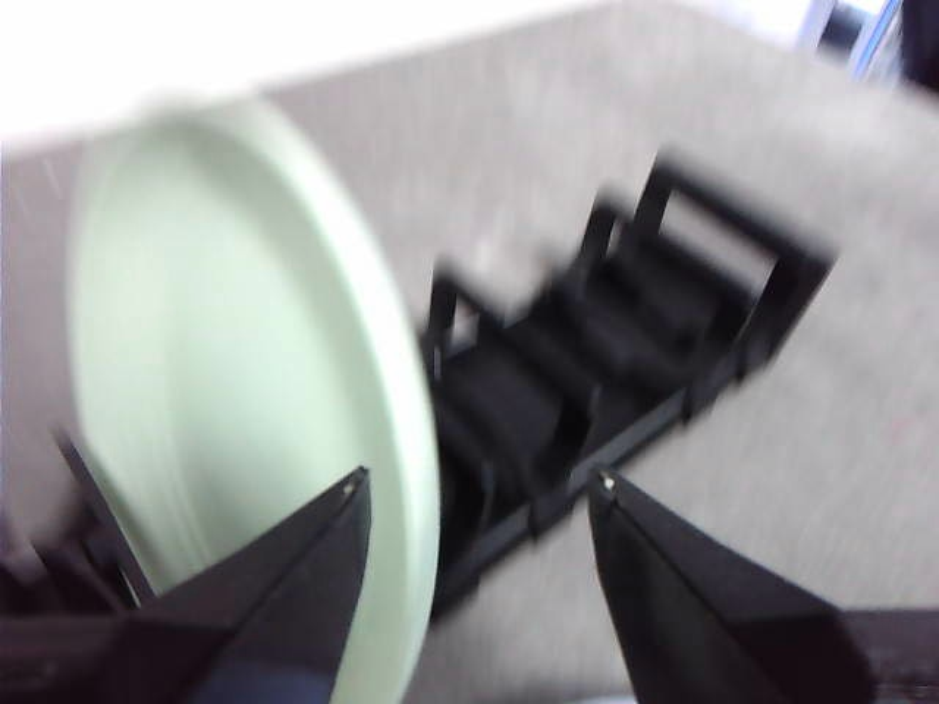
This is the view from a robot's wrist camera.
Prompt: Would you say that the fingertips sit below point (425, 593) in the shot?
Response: No.

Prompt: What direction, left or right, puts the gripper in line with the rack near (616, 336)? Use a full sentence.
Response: With the gripper as reference, the rack near (616, 336) sits to the right.

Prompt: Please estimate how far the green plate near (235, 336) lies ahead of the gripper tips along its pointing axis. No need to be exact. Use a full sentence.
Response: The forward offset of the green plate near (235, 336) from the gripper's fingertips along the tool axis is 96 mm.

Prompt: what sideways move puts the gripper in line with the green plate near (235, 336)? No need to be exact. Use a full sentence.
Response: The off-center distance of the green plate near (235, 336) from the gripper centerline is 82 mm left.

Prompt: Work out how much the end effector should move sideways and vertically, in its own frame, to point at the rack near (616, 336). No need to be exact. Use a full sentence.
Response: Aligning the claw with the rack near (616, 336) in the gripper's frame takes 77 mm right and 52 mm down.

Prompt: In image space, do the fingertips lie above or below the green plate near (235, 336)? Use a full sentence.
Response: The fingertips appear below the green plate near (235, 336) in the picture.

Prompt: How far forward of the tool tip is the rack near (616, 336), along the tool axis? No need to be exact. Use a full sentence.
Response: In the gripper's forward direction, the gap from the tips to the rack near (616, 336) measures 242 mm.

